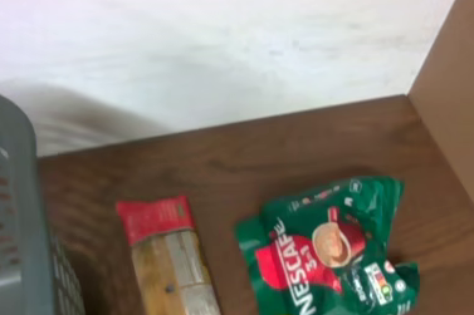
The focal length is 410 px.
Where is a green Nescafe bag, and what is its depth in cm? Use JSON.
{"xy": [333, 291], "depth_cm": 47.0}
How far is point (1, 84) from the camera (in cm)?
49.0
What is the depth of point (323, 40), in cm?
59.5
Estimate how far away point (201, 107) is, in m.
0.631
